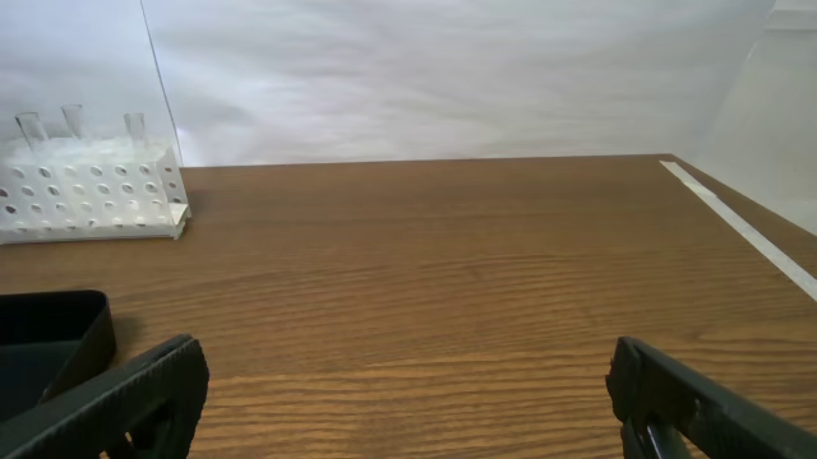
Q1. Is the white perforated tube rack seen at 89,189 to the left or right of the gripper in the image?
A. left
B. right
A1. A.

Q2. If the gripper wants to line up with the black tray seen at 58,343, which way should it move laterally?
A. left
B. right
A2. A.

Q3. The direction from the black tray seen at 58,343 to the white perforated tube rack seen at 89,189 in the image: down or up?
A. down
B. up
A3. B.

